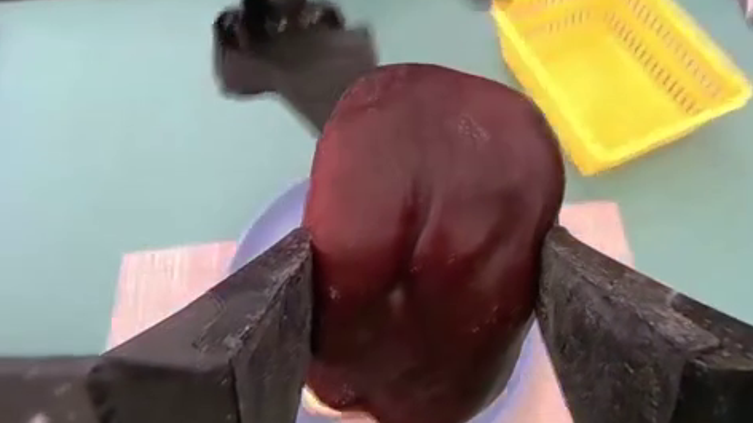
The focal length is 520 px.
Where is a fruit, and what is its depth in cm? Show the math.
Pixel: (437, 181)
Edge pixels: (304, 220), (536, 280)
Size in pixels = √((536 - 304)² + (280 - 220)²) = 240 px
True size ≈ 4.4 cm
Depth = focal length · true size / size in pixels = 520 · 4.4 / 240 = 9.5 cm
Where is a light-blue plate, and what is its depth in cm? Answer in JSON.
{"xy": [260, 230], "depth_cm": 34.7}
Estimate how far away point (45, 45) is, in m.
0.499
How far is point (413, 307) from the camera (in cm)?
9.2
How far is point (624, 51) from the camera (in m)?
0.406
